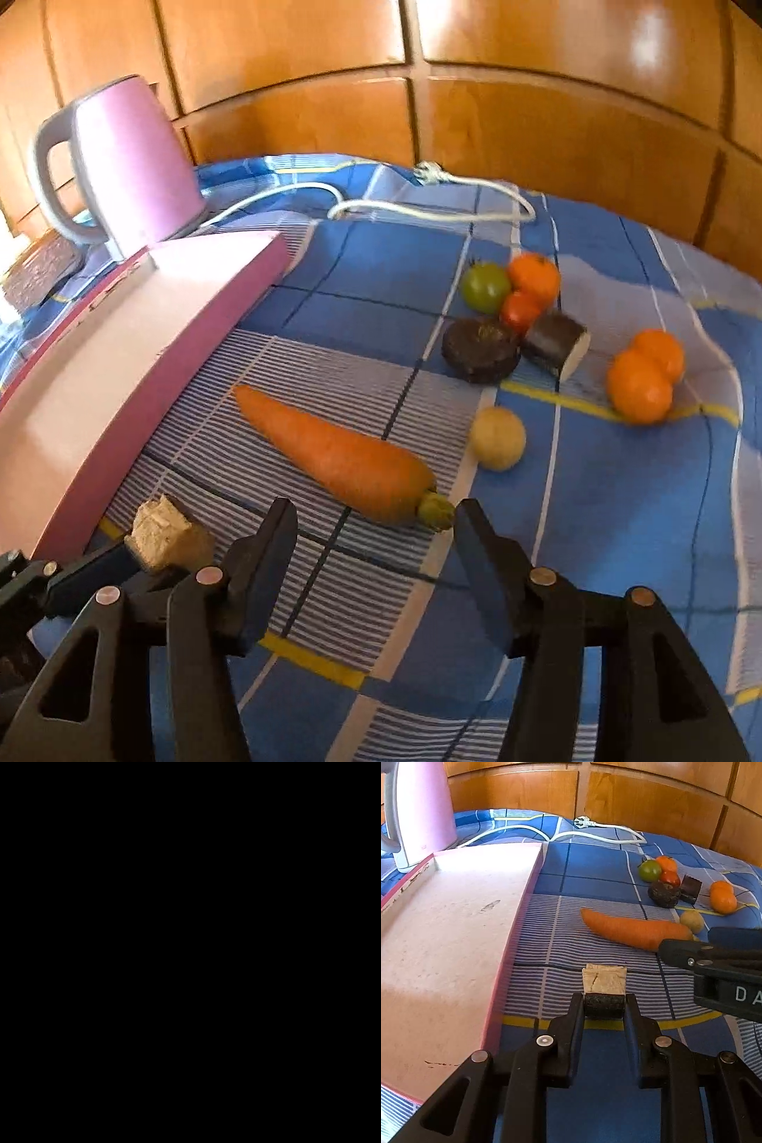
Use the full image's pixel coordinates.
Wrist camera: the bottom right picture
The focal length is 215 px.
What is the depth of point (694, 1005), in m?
0.149
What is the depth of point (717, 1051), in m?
0.118
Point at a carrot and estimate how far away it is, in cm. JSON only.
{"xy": [634, 930], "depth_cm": 17.8}
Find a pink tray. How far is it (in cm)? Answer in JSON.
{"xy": [422, 937], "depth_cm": 15.4}
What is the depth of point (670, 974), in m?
0.173
